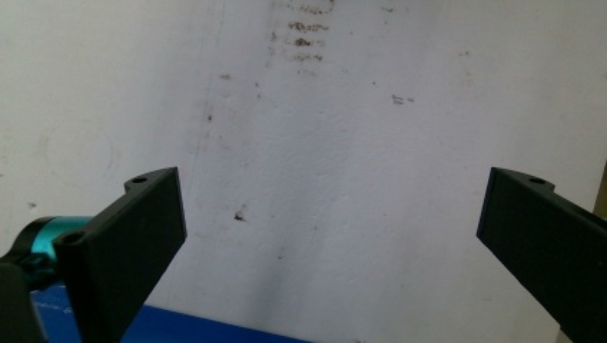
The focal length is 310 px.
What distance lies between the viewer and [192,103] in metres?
0.227

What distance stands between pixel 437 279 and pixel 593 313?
0.182 meters

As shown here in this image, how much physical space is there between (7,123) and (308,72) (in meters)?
0.224

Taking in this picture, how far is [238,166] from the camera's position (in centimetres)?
22.9

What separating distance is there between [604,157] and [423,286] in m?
0.166

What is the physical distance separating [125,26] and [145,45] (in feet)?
0.065

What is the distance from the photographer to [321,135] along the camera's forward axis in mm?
228

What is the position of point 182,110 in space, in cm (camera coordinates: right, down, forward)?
(-8.9, -4.5, 22.7)

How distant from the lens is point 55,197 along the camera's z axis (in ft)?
0.756

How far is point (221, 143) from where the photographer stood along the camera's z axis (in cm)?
22.8

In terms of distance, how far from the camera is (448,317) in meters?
0.236

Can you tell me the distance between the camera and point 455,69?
0.226 metres

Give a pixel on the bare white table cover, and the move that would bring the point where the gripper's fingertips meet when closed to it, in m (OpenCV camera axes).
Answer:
(344, 143), offset (0.020, -0.028, 0.115)

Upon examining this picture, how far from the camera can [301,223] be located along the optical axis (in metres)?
0.232

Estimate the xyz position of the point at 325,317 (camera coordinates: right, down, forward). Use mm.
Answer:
(17, 112, 236)
